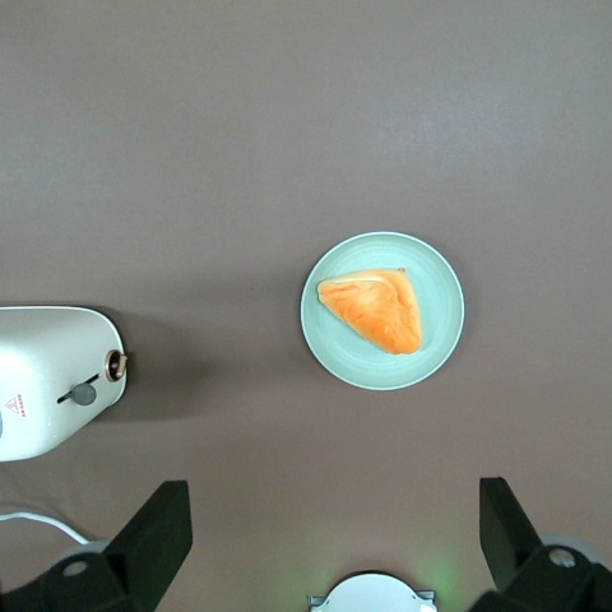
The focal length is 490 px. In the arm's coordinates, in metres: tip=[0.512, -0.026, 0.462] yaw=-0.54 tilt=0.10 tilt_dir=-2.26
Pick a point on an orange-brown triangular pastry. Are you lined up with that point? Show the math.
Orange-brown triangular pastry: at (374, 300)
Going straight down, the gripper lands at: (368, 266)
Error right in the image ≈ 0.006 m
Error up in the image ≈ -0.035 m
Image right, in the arm's axes = (cos(yaw), sin(yaw)) = (cos(-0.54), sin(-0.54)) = (0.858, -0.514)
Image up, in the arm's axes = (-sin(yaw), cos(yaw)) = (0.514, 0.858)
Move = error right * image right + error up * image up = 0.006 * (0.858, -0.514) + (-0.035) * (0.514, 0.858) = (-0.013, -0.033) m
Goal = tip + move = (0.512, -0.026) + (-0.013, -0.033) = (0.499, -0.059) m
Distance to move = sqrt((-0.013)^2 + (-0.033)^2) = 0.035 m
Lined up (within 0.02 m)? 0.035 >= 0.02, so no
